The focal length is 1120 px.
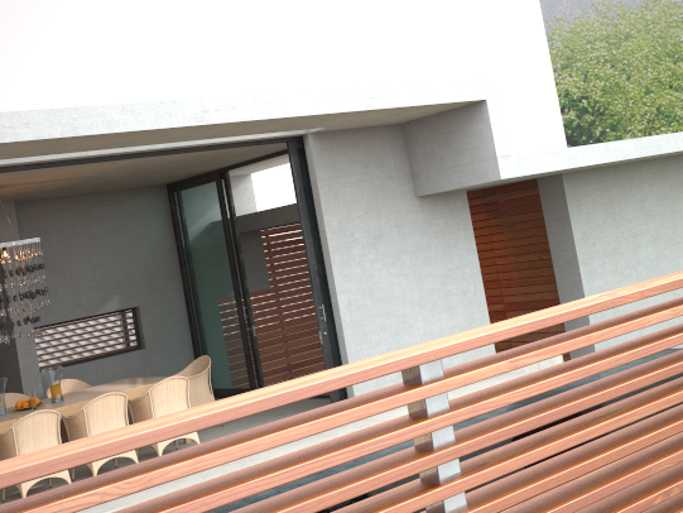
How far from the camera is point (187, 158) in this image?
1335cm

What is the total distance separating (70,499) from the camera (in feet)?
7.61

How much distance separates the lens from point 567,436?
321 centimetres

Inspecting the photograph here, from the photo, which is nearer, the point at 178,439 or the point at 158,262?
the point at 178,439

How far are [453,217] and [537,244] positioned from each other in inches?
105

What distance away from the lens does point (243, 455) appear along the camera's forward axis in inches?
101

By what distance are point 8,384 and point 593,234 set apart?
26.8 feet

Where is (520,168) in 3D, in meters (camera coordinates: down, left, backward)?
(-1.00, -2.05, -12.67)

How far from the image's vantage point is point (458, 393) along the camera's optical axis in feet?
43.3

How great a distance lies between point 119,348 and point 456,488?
46.3 feet

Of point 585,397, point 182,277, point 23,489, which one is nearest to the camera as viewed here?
point 585,397

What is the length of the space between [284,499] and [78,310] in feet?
45.4

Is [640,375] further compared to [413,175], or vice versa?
[413,175]

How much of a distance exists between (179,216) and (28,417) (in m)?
6.06

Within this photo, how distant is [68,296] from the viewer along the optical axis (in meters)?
16.0

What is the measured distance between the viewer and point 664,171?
1673 centimetres

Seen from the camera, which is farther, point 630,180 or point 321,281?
point 630,180

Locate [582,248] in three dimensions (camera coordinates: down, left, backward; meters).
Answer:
(-0.11, -3.35, -15.42)

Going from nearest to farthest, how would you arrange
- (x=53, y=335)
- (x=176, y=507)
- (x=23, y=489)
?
(x=176, y=507)
(x=23, y=489)
(x=53, y=335)

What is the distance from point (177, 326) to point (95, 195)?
2314mm

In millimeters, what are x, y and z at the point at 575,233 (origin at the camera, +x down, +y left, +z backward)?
(-320, -3234, -15355)

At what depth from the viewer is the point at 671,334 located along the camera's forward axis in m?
3.60

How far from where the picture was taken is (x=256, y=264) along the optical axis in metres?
17.9
